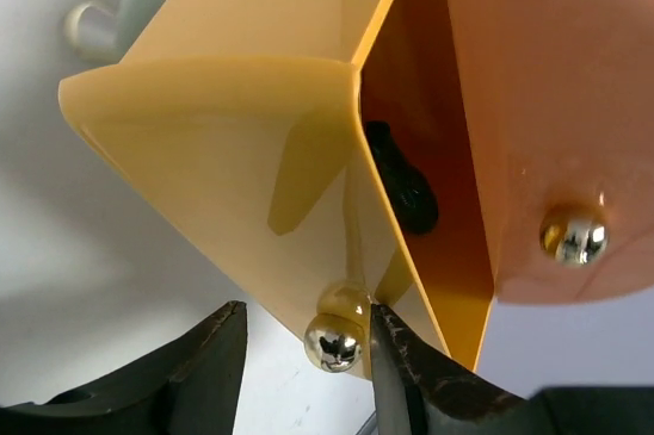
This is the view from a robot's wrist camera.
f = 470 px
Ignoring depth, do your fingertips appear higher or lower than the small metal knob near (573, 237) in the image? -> lower
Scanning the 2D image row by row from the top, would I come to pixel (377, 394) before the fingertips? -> no
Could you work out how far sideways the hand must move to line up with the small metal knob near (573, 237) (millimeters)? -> right by 95 millimeters
